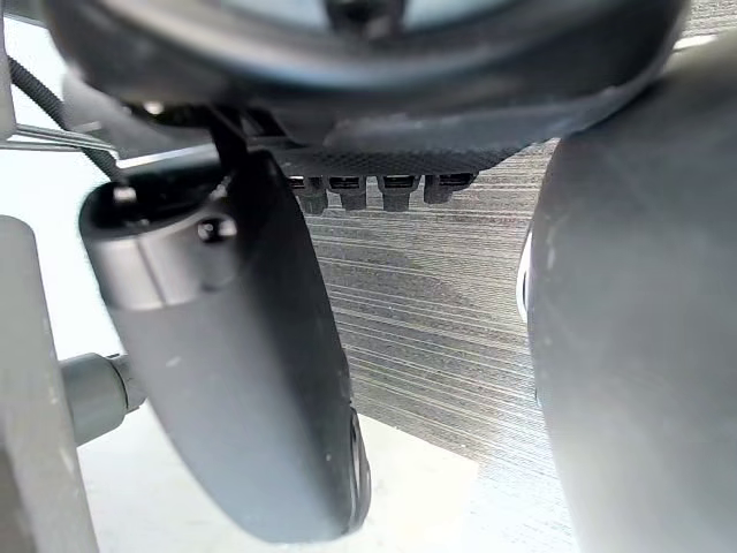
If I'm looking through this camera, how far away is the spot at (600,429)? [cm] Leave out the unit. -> 9.7
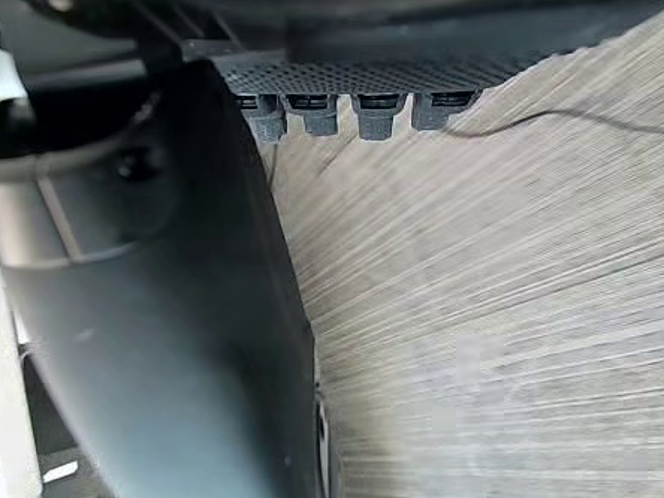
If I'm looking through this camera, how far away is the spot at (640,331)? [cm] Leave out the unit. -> 60.7
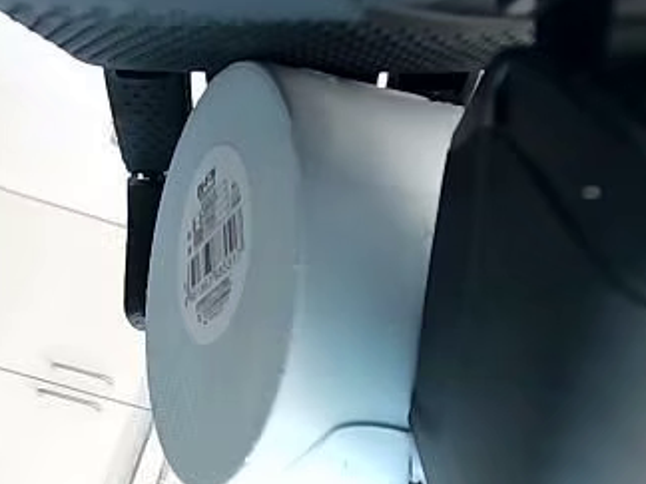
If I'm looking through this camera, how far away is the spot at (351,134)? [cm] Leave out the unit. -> 7.9
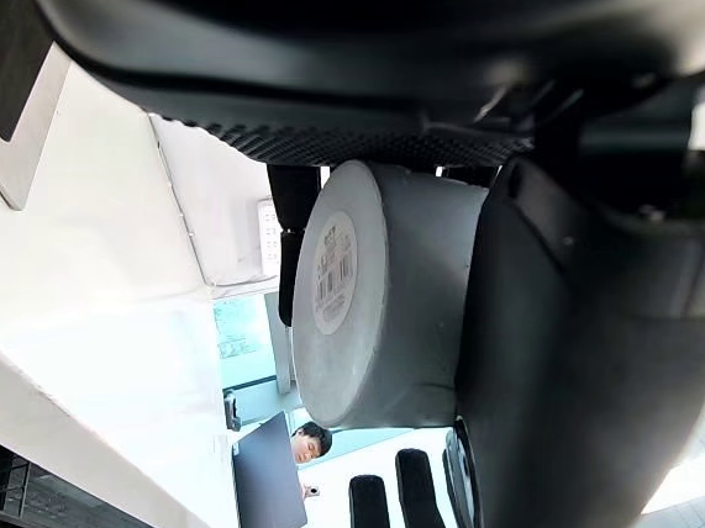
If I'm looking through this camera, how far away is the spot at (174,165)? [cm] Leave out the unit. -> 68.0
